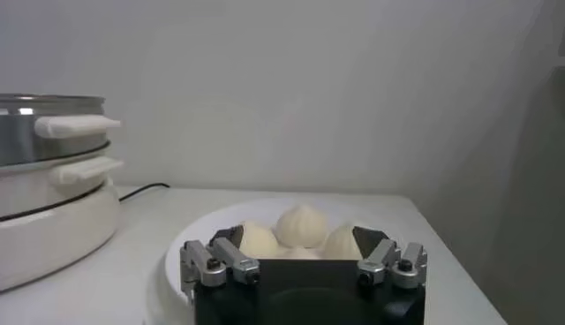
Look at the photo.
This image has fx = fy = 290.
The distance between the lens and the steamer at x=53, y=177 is 0.35 metres.
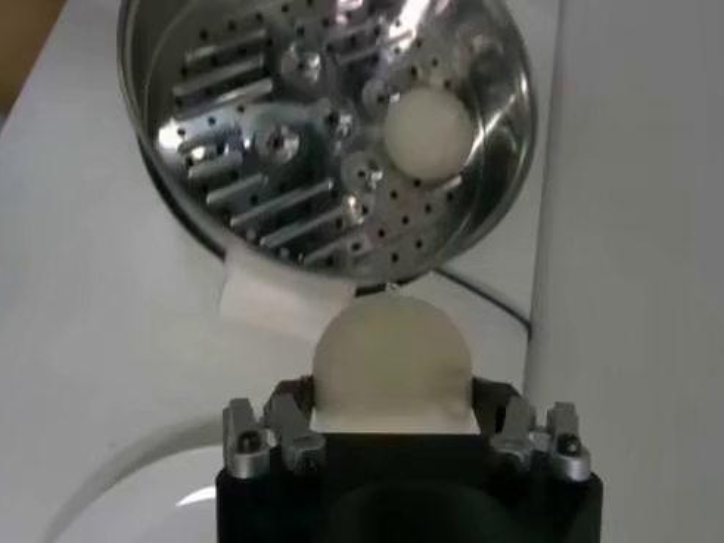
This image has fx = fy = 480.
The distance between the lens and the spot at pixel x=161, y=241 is 0.49 metres.
